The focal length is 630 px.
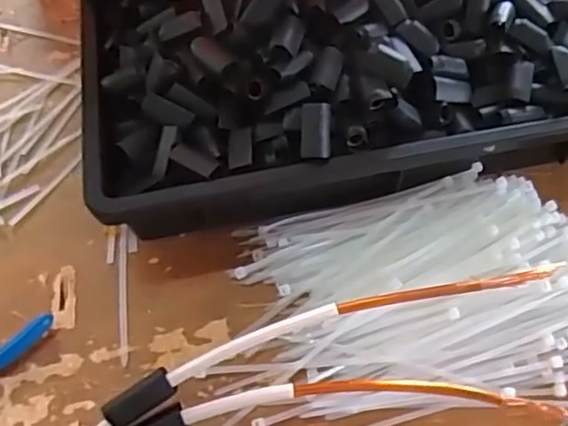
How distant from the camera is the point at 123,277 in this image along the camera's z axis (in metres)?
0.423

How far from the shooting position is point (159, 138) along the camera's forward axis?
40.5cm

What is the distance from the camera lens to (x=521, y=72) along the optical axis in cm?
39.6

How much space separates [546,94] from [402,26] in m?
0.105

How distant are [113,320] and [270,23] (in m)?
0.207

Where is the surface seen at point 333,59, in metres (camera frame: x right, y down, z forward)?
(0.032, -0.098, 0.398)

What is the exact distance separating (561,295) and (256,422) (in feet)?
0.635

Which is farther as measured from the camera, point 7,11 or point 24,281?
point 7,11

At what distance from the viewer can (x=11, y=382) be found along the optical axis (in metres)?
0.394

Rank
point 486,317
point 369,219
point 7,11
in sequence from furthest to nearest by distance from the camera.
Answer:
1. point 7,11
2. point 369,219
3. point 486,317

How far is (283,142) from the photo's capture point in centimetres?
39.1

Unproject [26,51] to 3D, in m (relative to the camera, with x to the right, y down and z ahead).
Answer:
(-0.198, -0.127, 0.527)

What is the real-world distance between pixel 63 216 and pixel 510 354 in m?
0.302

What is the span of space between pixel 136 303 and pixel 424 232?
18.5 cm

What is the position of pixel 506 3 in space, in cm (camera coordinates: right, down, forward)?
(15.1, -14.2, 40.7)

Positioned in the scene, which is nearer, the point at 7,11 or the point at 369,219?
the point at 369,219

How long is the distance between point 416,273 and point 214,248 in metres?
0.133

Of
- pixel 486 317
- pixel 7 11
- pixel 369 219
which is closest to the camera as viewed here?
pixel 486 317

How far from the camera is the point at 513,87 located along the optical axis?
1.294ft

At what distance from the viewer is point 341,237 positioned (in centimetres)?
40.6

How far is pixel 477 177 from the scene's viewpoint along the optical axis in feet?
1.359

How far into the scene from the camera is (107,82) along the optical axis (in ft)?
1.380
